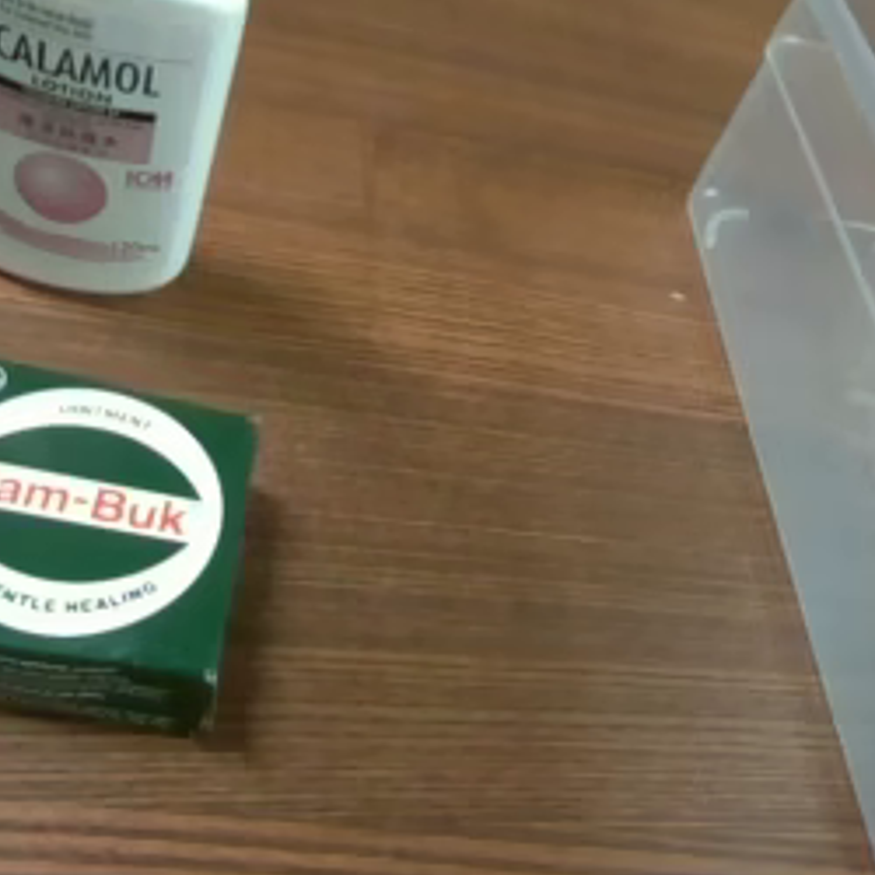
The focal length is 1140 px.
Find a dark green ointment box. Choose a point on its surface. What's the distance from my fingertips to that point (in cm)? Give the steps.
Where the fingertips would meet: at (460, 723), depth ~ 9.5 cm
Dark green ointment box: at (43, 596), depth ~ 20.5 cm
Forward = object depth - fingertip depth = 20.5 - 9.5 = 11.0 cm
Right of the fingertips ~ -7.6 cm
Down from the fingertips ~ 1.6 cm
Distance = sqrt(forward**2 + right**2 + down**2) = sqrt(11.0**2 + (-7.6)**2 + 1.6**2) = 13.5 cm
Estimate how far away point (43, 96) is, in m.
0.240
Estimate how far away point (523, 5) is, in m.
0.460
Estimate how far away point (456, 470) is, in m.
0.290
